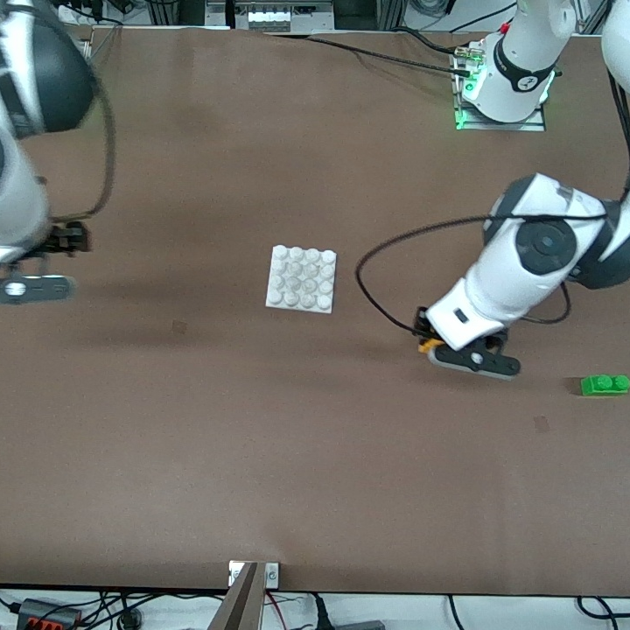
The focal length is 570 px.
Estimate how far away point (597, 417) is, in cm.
105.2
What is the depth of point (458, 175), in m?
1.215
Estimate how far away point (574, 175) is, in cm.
121.3
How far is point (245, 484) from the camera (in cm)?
101.5
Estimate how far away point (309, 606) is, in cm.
95.4
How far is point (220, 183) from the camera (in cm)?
121.8
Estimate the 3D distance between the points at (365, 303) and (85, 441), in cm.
58.9
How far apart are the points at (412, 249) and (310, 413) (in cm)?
39.8
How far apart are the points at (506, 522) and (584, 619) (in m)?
0.191
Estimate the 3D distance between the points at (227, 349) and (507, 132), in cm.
78.2
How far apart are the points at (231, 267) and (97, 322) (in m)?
0.286
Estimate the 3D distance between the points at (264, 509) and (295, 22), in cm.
192.4
